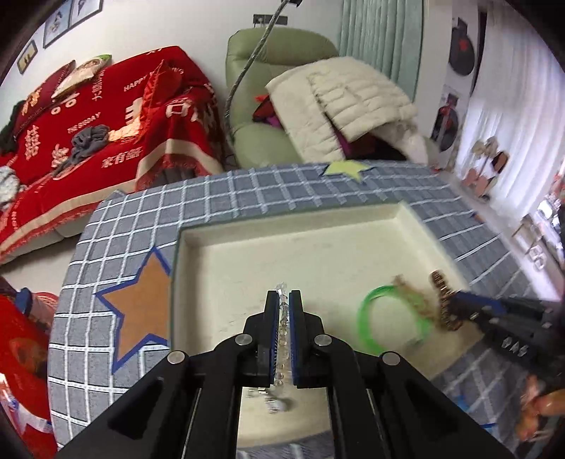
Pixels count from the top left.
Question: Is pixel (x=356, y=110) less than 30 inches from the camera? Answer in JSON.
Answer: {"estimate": true}

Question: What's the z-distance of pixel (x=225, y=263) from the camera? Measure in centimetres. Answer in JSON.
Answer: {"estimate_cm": 22.6}

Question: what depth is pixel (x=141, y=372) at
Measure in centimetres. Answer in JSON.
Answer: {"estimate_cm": 13.8}

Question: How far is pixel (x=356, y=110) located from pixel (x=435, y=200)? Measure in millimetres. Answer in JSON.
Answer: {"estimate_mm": 340}

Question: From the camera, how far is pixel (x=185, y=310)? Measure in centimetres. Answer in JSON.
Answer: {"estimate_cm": 17.5}

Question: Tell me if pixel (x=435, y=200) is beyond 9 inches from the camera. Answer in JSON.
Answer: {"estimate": true}

